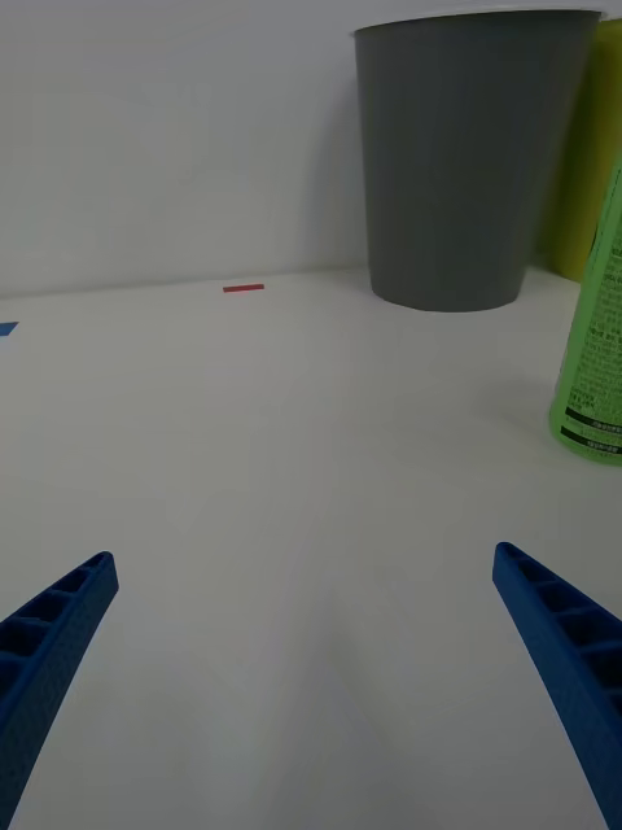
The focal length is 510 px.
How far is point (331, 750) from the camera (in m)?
0.15
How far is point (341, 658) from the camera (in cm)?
18.0
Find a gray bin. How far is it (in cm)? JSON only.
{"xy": [465, 156], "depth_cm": 40.9}
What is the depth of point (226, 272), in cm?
60.7
